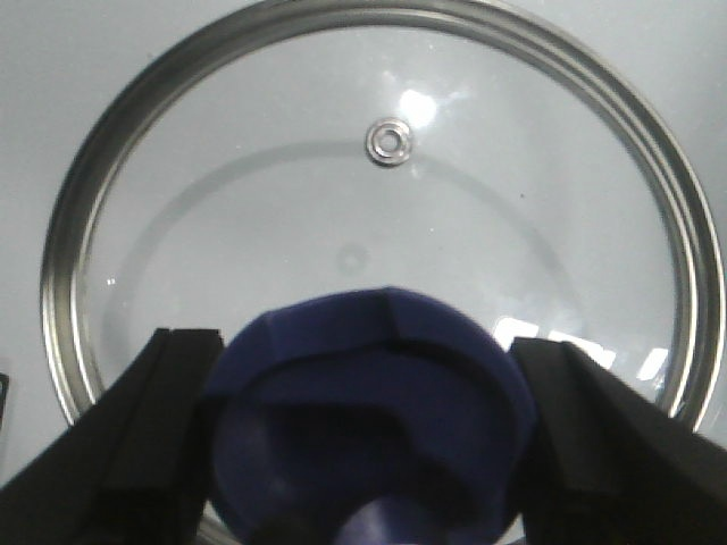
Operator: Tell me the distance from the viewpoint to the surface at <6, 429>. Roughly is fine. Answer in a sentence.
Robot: The surface at <6, 429> has a depth from the camera of 20 cm.
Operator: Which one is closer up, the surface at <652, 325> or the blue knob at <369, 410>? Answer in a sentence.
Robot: Between the surface at <652, 325> and the blue knob at <369, 410>, the one more in the foreground is the blue knob at <369, 410>.
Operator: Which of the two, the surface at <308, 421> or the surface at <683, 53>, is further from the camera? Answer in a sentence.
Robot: Between the surface at <308, 421> and the surface at <683, 53>, the greater distance from the camera belongs to the surface at <683, 53>.
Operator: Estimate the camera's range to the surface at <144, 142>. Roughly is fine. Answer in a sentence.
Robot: The surface at <144, 142> has a depth from the camera of 18 cm.
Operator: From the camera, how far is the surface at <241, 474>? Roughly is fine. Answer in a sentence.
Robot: Relative to the camera, the surface at <241, 474> sits at a depth of 8 cm.
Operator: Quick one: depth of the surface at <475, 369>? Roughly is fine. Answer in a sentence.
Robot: Relative to the camera, the surface at <475, 369> sits at a depth of 8 cm.
